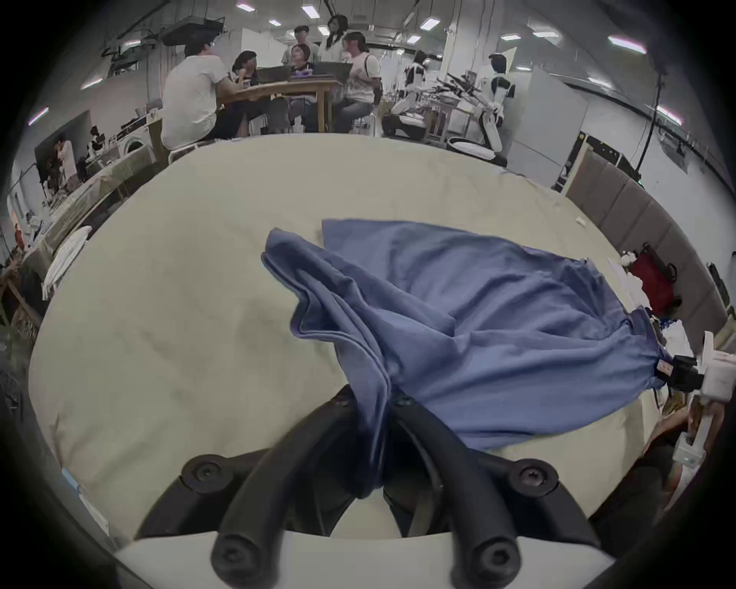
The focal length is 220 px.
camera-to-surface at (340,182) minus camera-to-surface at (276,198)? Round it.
6 centimeters.
